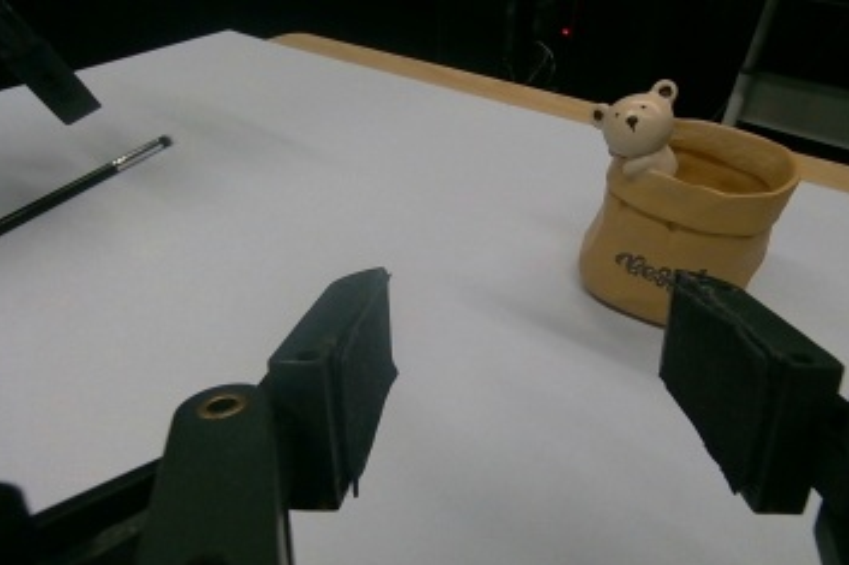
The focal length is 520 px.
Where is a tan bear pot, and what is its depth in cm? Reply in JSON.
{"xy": [686, 222], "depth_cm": 21.2}
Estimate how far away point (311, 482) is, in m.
0.07
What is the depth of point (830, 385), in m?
0.07
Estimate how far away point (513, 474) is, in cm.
19.4
